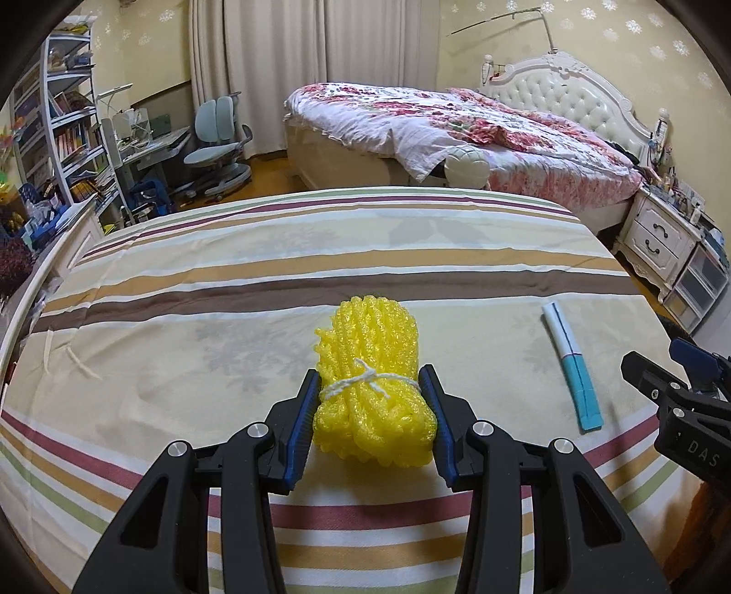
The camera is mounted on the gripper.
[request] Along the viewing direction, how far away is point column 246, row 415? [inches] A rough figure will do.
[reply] about 5 inches
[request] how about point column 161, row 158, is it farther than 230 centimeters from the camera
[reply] no
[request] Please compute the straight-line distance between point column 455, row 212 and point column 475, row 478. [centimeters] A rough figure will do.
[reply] about 27 centimeters
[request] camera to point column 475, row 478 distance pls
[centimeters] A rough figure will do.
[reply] about 6 centimeters
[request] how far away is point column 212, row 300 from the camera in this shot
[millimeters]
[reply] about 188 millimeters
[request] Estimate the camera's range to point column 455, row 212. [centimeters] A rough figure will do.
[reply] about 28 centimeters
